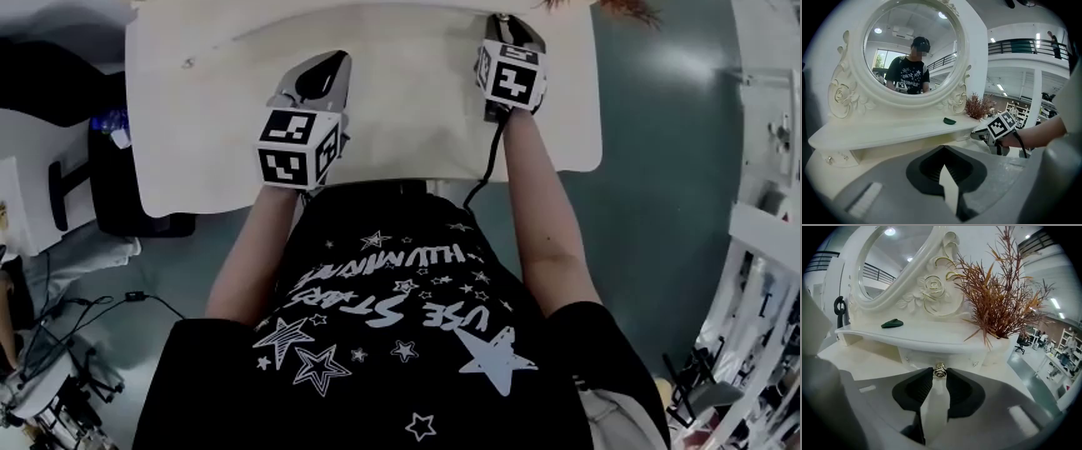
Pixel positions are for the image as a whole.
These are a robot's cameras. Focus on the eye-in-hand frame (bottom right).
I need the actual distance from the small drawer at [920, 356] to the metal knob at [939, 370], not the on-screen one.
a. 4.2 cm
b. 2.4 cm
a
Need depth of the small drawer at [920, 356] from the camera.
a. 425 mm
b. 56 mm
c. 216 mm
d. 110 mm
d
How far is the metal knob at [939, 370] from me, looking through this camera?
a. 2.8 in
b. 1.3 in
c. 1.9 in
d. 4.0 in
d
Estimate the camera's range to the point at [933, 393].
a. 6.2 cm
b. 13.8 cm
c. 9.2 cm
c
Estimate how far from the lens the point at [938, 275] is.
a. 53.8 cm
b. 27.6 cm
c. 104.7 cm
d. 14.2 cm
d
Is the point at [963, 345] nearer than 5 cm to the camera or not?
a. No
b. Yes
a
